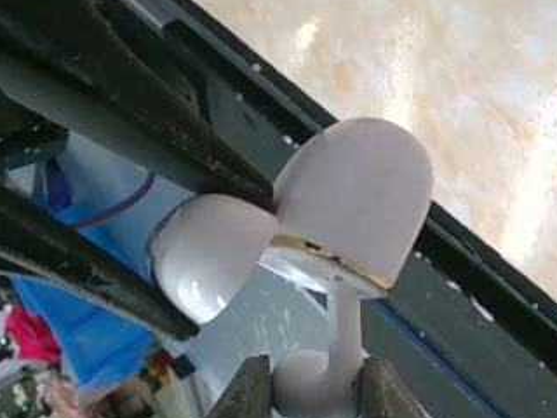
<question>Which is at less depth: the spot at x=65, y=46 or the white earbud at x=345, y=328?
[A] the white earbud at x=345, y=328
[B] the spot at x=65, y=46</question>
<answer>B</answer>
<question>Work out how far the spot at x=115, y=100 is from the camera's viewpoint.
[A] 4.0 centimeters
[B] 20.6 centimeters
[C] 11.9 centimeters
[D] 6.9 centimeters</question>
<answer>C</answer>
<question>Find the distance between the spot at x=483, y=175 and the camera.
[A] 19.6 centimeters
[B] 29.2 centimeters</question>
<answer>B</answer>
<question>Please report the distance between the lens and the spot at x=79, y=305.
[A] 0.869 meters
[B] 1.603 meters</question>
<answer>A</answer>
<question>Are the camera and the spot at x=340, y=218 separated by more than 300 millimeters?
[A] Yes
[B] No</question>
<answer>B</answer>
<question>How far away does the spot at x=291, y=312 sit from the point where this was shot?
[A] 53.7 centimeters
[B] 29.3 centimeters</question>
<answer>A</answer>
